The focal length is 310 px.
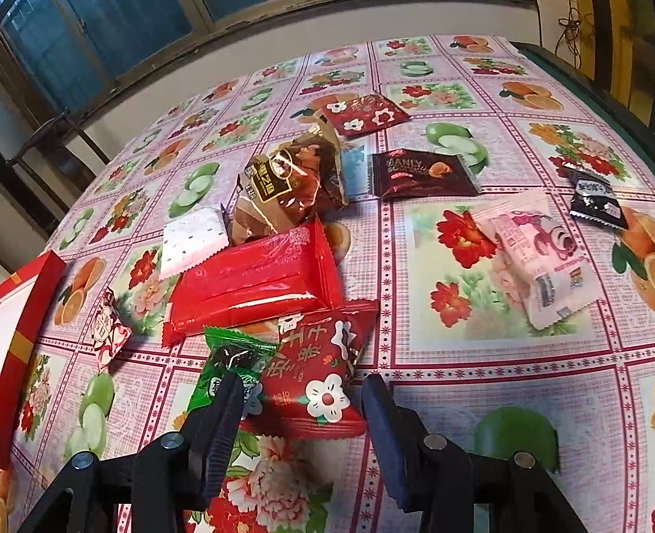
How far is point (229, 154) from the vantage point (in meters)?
0.32

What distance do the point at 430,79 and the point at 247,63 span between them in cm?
108.4

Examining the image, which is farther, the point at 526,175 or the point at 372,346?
the point at 526,175

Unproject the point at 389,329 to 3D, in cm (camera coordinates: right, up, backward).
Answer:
(3.0, -2.9, -14.6)

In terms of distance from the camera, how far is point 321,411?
0.11 metres

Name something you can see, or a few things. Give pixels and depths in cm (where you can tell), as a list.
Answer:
- larger red pack [255, 279]: 16.8 cm
- green candy packet [229, 365]

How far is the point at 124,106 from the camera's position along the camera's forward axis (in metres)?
1.24

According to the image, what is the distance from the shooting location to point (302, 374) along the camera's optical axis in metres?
0.12

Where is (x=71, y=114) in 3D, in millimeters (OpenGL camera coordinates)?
(-1536, 1010, -1283)

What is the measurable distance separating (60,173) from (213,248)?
1.49 metres

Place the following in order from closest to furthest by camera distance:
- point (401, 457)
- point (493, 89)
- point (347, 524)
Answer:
point (401, 457), point (347, 524), point (493, 89)

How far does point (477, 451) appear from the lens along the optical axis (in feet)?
0.33

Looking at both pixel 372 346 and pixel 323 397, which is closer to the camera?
pixel 323 397

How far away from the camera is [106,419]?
146 millimetres

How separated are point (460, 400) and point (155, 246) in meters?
0.26

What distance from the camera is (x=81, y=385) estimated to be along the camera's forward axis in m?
0.17

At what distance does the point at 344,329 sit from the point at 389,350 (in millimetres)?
26

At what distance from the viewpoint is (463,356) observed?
128 mm
